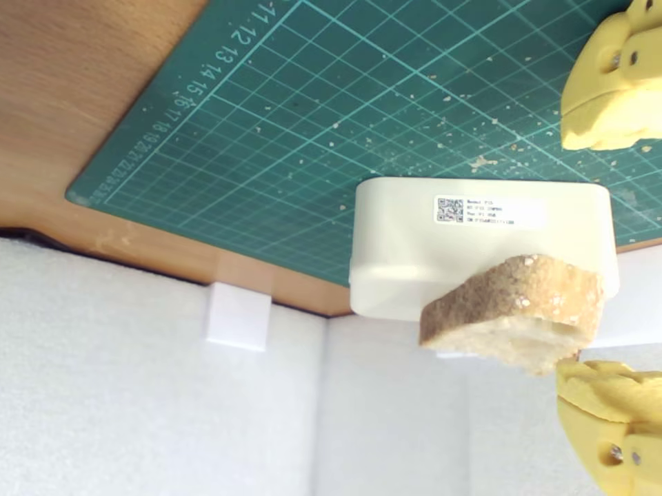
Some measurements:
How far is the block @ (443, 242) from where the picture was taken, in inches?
Around 11.1 in.
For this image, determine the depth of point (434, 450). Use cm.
Estimated at 48.1 cm.
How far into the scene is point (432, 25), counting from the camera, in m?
0.190 m from the camera.
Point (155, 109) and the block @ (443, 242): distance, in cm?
16.2 cm or so.
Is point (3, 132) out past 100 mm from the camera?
yep
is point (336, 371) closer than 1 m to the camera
yep
